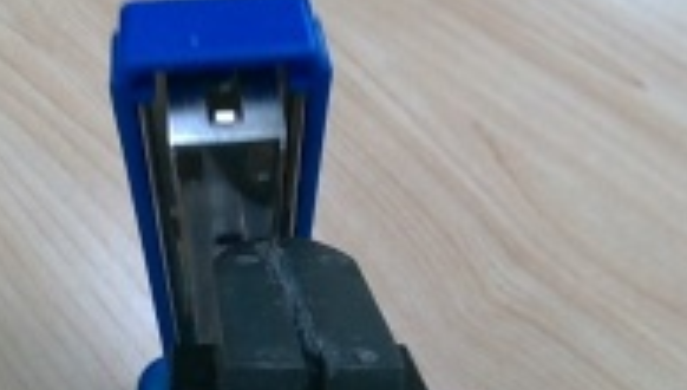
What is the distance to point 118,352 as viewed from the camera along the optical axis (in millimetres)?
205

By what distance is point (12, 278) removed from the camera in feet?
0.710

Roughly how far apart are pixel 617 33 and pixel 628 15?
1.1 cm

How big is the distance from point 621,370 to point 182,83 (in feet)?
0.543

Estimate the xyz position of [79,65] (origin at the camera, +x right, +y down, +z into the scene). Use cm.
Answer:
(-9.6, -4.7, 27.3)

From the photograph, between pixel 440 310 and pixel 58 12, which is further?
pixel 58 12

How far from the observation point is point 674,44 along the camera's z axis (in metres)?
0.302

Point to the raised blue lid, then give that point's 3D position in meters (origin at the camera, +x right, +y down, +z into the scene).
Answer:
[221, 136], at (-0.015, -0.007, 0.095)

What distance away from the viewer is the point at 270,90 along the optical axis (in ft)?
0.319

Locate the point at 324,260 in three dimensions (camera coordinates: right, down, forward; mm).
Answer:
(-3, 8, 93)

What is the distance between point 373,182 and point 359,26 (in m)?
0.074

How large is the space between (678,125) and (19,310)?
8.64 inches

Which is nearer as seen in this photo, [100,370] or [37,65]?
[100,370]

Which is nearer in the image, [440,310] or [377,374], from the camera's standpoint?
[377,374]

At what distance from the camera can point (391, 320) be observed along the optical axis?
0.722ft

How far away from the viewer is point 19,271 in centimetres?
21.8

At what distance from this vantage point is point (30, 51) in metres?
0.276

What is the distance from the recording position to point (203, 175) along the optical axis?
0.322 ft
